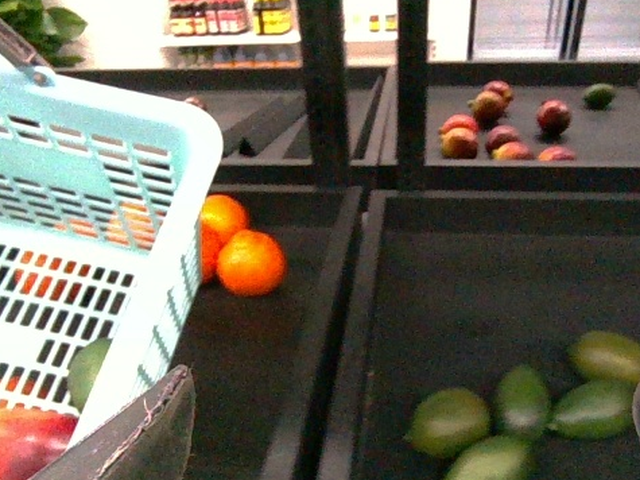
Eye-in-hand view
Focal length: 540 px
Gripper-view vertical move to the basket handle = up
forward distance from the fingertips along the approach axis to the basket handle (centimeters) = 25.8
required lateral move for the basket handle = left
